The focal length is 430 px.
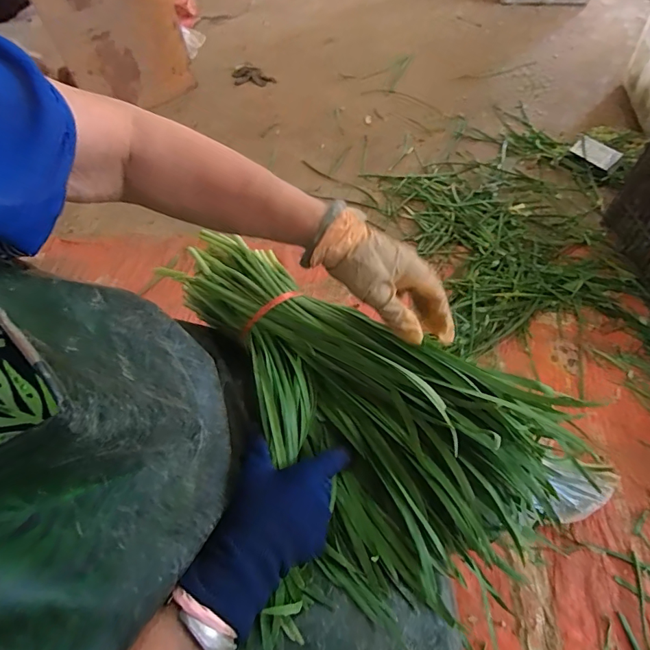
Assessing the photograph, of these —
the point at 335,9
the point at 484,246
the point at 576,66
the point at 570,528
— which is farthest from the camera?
the point at 335,9

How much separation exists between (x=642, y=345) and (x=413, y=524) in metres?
0.81

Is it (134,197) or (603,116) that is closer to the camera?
(134,197)

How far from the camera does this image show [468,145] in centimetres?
134.7

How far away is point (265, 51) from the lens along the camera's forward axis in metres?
1.76

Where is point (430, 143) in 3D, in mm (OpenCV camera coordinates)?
(338, -579, 1365)

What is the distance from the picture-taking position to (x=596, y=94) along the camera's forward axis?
1.51m

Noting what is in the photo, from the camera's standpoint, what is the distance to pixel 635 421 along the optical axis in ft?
2.66

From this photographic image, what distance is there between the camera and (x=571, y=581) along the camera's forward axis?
2.213 ft

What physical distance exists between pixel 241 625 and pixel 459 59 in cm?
195.7

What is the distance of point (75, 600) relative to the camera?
0.743 ft

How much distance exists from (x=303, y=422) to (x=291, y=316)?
10.8cm

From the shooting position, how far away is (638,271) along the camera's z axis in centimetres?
99.9

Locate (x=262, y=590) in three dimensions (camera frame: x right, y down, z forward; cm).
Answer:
(-4.7, 19.7, 31.7)

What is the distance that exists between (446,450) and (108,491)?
11.05 inches

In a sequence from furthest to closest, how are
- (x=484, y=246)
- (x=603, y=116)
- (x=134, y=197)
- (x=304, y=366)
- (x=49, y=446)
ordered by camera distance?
(x=603, y=116), (x=484, y=246), (x=304, y=366), (x=134, y=197), (x=49, y=446)

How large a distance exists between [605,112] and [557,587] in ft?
4.90

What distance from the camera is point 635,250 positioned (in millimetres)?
1011

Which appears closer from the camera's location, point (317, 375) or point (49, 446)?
point (49, 446)

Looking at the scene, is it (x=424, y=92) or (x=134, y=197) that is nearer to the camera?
(x=134, y=197)

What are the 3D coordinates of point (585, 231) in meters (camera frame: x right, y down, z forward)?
(0.668, -0.240, 1.095)

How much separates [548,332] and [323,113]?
42.29 inches

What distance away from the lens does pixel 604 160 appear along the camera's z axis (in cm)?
120.9
